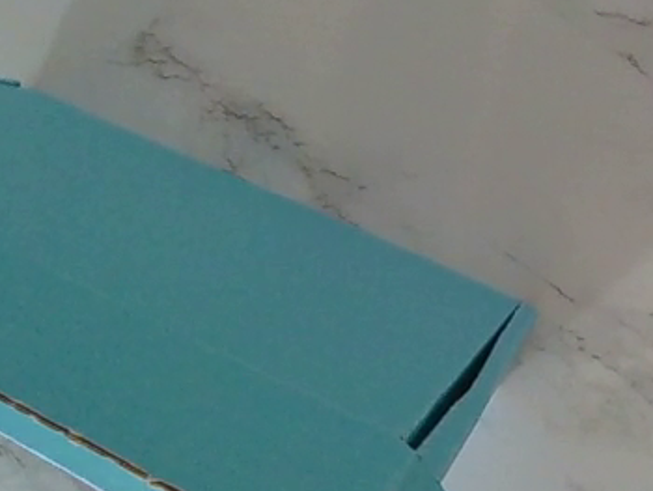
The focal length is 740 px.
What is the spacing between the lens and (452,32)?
0.233 metres

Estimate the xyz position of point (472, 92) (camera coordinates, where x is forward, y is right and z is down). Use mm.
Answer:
(230, 46, -47)

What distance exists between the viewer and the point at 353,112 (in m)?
0.243

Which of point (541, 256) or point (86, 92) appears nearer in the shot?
point (541, 256)

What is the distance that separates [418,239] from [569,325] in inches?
2.14

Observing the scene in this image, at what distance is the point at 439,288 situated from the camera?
210 millimetres

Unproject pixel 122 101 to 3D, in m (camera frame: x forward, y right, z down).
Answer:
(0.272, -0.071, -0.050)

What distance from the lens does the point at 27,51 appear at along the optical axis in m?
0.286

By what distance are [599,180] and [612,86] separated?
28 millimetres

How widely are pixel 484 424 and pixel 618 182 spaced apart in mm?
85

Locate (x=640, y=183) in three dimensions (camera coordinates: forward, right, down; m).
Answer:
(0.212, 0.093, -0.018)

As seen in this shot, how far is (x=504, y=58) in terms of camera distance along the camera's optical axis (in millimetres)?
227

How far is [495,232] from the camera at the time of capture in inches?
8.89

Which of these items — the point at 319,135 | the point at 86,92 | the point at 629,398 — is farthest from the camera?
the point at 86,92

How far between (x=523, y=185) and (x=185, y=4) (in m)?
0.131

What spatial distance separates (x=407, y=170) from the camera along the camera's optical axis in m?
0.236

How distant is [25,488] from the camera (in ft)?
0.925

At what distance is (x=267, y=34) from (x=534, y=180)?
101 millimetres

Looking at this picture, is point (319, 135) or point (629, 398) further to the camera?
point (319, 135)

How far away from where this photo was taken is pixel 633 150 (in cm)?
21.3

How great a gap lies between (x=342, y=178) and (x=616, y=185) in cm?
8.6

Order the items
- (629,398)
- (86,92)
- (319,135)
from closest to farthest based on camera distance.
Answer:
(629,398)
(319,135)
(86,92)

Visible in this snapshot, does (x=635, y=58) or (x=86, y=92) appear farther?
(x=86, y=92)
